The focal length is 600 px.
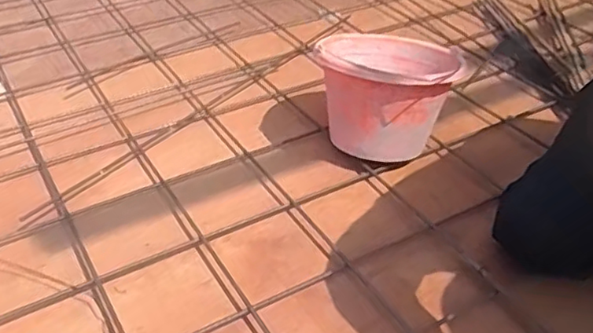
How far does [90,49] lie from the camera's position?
1417 mm

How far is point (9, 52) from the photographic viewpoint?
142.5 centimetres

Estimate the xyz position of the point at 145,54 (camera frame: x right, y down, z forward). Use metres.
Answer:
(-0.346, -0.256, 1.379)

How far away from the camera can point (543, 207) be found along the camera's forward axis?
2.758 feet

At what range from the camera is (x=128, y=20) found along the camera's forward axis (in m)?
1.559

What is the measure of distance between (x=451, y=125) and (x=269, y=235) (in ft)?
1.493

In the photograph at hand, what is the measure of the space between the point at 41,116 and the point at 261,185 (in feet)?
1.584

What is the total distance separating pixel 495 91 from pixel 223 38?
647 mm

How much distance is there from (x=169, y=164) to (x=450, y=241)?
1.598ft

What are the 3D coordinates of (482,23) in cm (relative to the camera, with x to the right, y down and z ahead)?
(48.0, -37.0, 155.9)

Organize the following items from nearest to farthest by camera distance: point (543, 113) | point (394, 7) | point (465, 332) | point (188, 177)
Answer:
1. point (465, 332)
2. point (188, 177)
3. point (543, 113)
4. point (394, 7)

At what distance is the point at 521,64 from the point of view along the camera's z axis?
4.489ft

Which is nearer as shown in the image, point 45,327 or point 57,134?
point 45,327

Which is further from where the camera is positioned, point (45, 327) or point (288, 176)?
point (288, 176)

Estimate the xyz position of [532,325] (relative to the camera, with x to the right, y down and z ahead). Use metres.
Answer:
(0.301, 0.203, 0.770)

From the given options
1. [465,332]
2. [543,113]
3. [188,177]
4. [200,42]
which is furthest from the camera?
[200,42]

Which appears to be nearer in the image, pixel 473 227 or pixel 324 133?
pixel 473 227

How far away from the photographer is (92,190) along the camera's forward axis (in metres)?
0.988

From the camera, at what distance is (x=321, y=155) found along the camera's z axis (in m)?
1.063

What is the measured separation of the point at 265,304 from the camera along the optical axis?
2.606 feet

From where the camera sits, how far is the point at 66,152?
41.98 inches

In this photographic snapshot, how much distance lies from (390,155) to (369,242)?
18.4 cm

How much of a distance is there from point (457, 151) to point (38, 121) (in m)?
0.788
